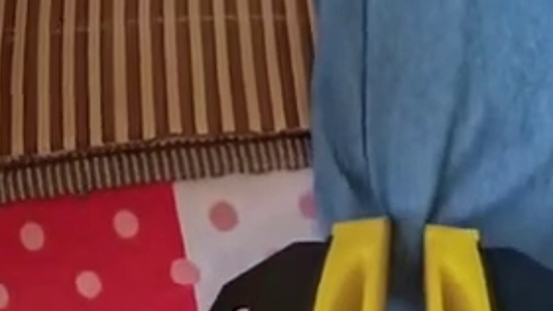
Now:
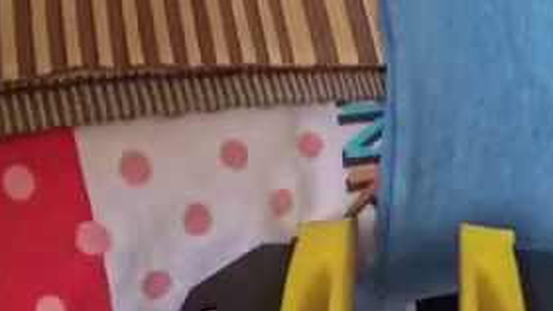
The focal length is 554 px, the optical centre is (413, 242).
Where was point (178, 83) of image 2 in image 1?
[263, 145]
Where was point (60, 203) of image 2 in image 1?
[158, 242]
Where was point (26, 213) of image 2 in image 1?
[131, 249]
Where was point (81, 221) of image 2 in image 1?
[176, 258]
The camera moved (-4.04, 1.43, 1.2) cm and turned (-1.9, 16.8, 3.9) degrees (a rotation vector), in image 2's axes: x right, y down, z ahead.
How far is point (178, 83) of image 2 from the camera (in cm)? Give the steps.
Match in image 1: (263, 145)
Lens distortion: too large to triangulate
Depth by eye ~ 16.8 cm
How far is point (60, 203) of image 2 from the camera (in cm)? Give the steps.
Match in image 1: (158, 242)
Lens distortion: too large to triangulate
Depth by eye ~ 14.8 cm
